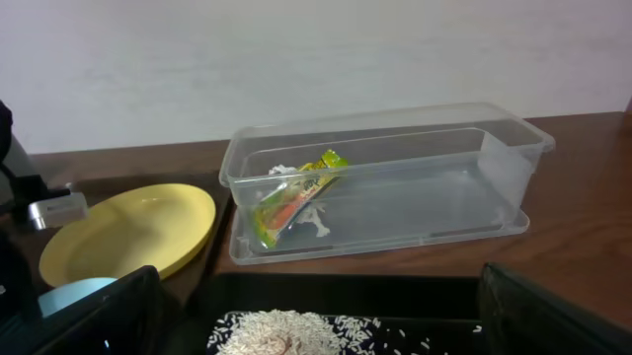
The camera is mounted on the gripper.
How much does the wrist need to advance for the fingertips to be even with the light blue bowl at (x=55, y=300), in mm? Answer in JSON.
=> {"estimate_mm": 119}
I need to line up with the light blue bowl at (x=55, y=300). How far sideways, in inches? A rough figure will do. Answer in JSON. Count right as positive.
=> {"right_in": -8}
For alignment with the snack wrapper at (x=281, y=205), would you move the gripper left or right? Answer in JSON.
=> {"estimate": "left"}
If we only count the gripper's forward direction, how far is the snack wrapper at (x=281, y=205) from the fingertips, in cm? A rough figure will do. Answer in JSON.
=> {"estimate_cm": 22}
